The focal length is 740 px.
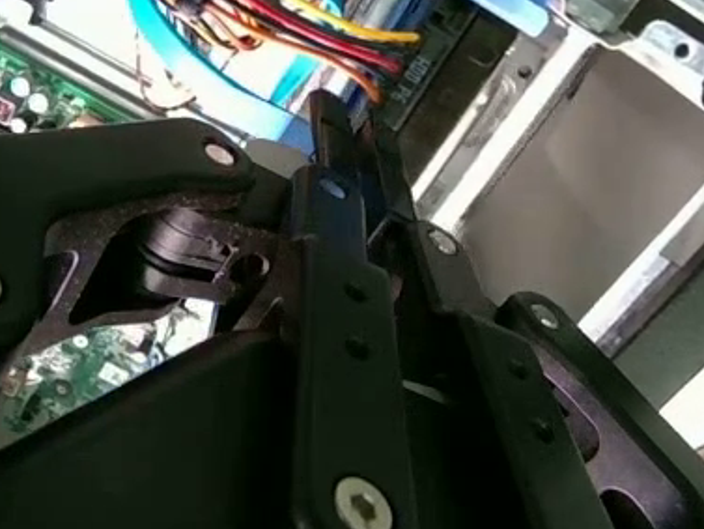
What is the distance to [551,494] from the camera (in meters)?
0.08

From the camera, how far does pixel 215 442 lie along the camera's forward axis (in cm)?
7.4

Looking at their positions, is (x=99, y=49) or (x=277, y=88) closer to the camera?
(x=277, y=88)

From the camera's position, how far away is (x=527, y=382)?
96 millimetres

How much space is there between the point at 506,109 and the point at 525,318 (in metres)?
0.07

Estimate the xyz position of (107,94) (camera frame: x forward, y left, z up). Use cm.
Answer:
(31.2, 10.7, 7.4)

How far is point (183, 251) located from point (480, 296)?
48mm

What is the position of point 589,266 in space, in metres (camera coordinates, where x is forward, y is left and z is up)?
(0.231, -0.072, 0.000)

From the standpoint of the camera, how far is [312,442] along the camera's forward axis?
6.9 cm

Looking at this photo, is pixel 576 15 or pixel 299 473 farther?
pixel 576 15

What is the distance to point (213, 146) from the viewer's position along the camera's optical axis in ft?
0.37

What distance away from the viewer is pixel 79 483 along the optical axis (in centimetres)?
6.3

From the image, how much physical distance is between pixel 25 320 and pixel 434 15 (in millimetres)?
118

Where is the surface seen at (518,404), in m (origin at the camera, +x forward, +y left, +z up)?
(0.091, -0.019, -0.016)

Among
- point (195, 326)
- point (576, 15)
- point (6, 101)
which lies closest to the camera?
point (576, 15)

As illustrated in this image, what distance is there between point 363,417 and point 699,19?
0.11m

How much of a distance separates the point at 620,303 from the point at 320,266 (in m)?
0.10

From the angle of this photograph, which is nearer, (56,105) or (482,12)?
(482,12)

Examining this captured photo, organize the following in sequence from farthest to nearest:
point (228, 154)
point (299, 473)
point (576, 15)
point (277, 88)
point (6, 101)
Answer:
point (6, 101) → point (277, 88) → point (576, 15) → point (228, 154) → point (299, 473)

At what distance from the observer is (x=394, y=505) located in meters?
0.07

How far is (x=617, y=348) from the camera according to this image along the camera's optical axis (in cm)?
17.5

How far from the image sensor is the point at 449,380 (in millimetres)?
100
